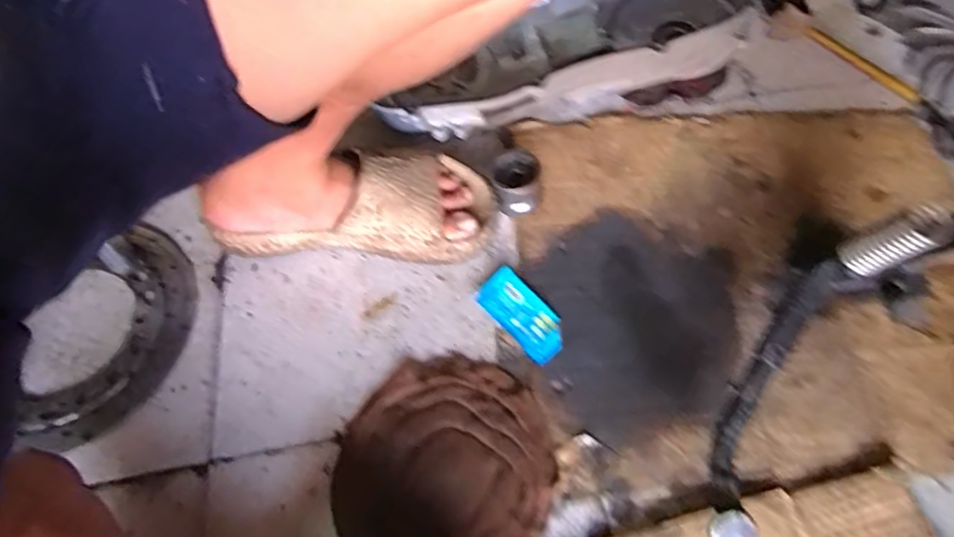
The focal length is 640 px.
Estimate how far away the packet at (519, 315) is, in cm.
57.7
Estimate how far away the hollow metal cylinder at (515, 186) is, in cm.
64.3
